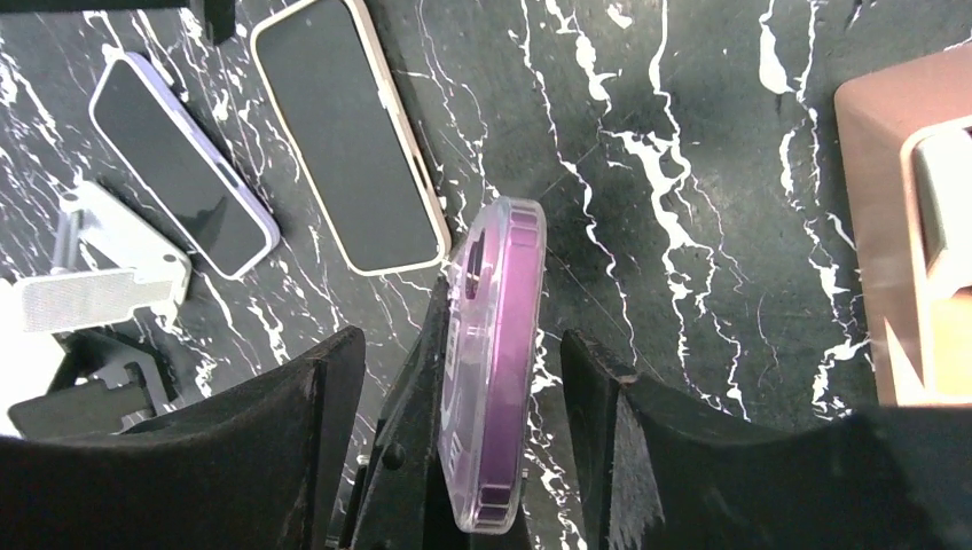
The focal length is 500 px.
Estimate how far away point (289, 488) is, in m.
0.093
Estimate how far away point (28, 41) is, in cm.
35.0
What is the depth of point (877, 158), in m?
0.147
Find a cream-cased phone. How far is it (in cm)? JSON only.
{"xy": [349, 138], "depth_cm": 27.5}
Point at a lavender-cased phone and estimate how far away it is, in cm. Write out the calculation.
Position in the image: (185, 166)
Endpoints: (104, 72), (259, 259)
Span in pixels = √((259 − 104)² + (259 − 72)²) = 243 px
Physical span ≈ 15.4 cm
Depth = focal length × physical span / span in pixels = 500 × 15.4 / 243 = 31.7 cm
